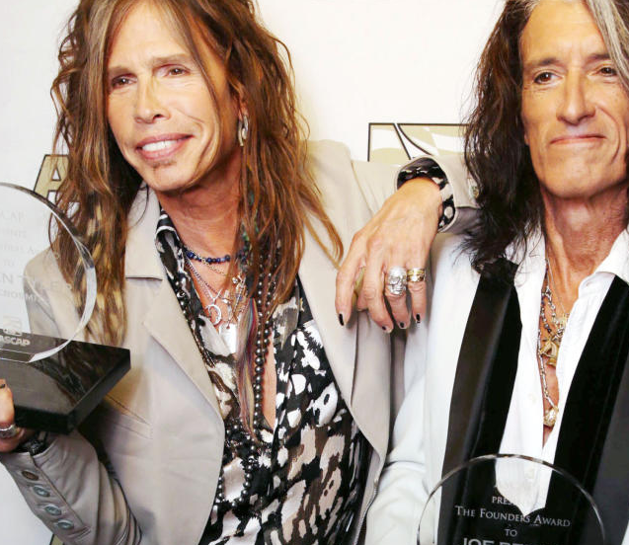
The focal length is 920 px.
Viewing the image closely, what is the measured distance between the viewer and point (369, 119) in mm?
1675

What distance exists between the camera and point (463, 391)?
1221 mm

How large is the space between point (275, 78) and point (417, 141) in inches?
12.8

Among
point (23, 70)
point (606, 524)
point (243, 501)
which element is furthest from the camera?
point (23, 70)

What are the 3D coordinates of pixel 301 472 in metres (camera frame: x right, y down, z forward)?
(-0.02, 0.29, 1.33)

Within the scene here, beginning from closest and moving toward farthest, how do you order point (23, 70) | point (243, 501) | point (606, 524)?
point (606, 524) < point (243, 501) < point (23, 70)

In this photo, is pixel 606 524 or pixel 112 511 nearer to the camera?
pixel 606 524

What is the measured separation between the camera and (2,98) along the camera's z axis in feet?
5.90

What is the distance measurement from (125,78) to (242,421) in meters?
0.52

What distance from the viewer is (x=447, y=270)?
53.0 inches

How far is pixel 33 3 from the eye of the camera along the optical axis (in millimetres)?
1759

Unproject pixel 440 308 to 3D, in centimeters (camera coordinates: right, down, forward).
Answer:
(18, 5, 132)

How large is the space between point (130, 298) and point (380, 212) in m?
0.39

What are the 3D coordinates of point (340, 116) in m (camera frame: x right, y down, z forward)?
(0.05, -0.28, 1.68)

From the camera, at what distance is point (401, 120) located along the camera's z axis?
166 centimetres

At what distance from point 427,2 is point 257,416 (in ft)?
2.57

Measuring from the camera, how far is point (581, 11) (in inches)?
46.2

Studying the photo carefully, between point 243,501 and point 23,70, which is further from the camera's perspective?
point 23,70

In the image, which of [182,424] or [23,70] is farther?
[23,70]

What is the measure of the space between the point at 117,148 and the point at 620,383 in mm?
812

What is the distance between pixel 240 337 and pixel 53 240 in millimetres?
295

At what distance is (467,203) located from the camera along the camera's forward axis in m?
1.35

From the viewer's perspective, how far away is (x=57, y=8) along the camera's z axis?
68.9 inches
